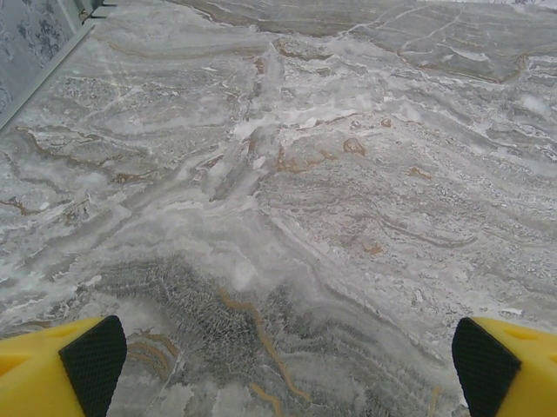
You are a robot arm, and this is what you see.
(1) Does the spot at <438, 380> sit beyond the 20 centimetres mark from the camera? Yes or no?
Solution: No.
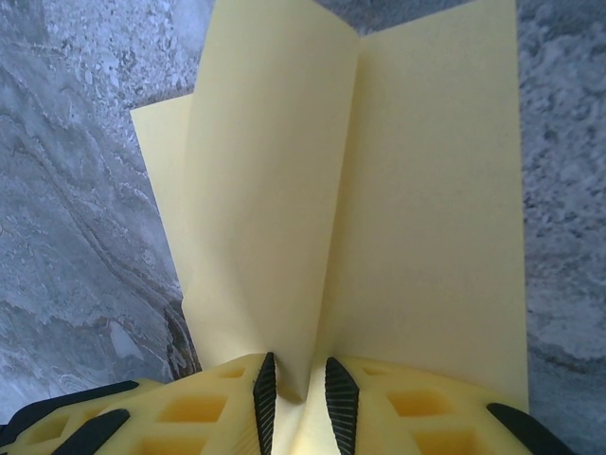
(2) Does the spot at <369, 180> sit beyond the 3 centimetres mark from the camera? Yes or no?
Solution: Yes.
